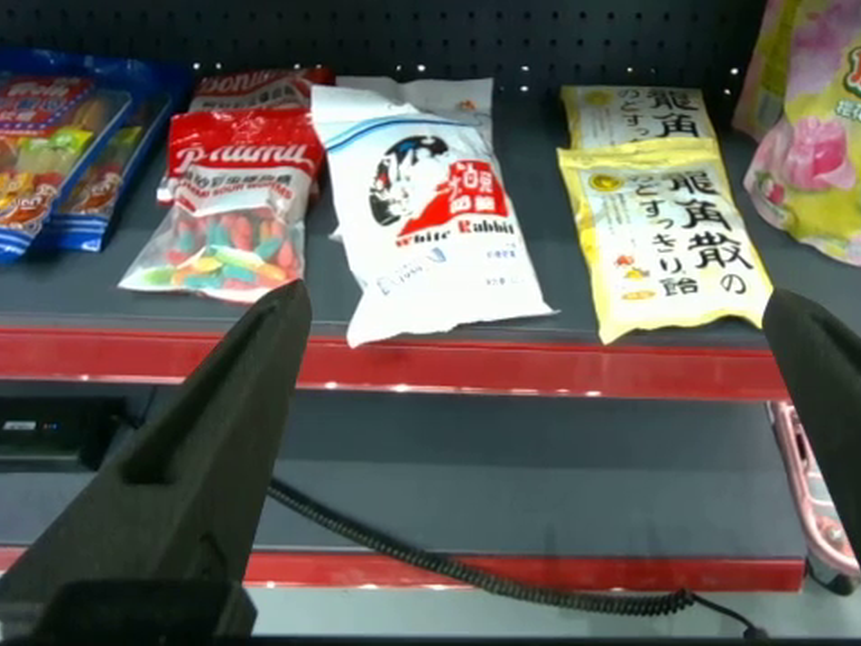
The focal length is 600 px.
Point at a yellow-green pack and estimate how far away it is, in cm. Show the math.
Pixel: (668, 249)
Edge pixels: (581, 246), (745, 229)
Size in pixels = √((745 - 581)² + (246 - 229)²) = 165 px
Actual size ≈ 10.3 cm
Depth = focal length × actual size / size in pixels = 600 × 10.3 / 165 = 37.5 cm
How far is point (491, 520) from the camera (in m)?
0.575
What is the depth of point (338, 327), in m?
0.339
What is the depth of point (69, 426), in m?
0.632
